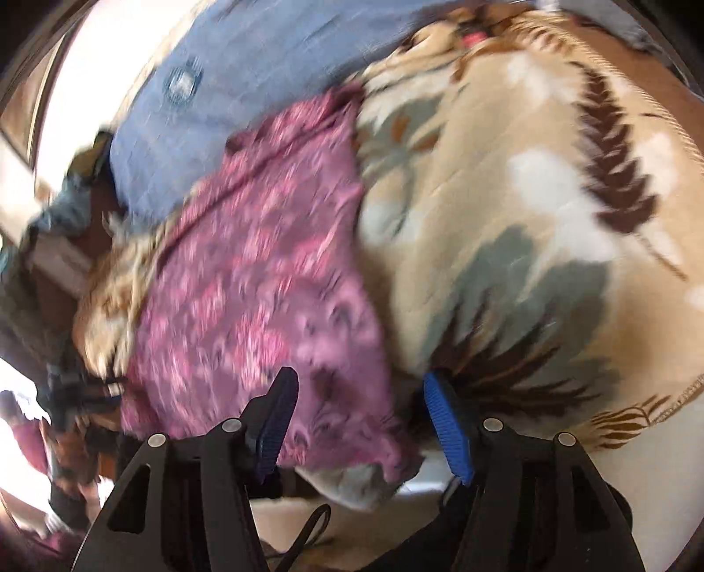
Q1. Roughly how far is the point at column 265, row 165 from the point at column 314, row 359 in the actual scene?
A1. 28.7cm

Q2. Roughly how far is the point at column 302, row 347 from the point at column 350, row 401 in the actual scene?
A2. 4.2cm

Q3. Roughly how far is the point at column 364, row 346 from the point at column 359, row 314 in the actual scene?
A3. 1.6cm

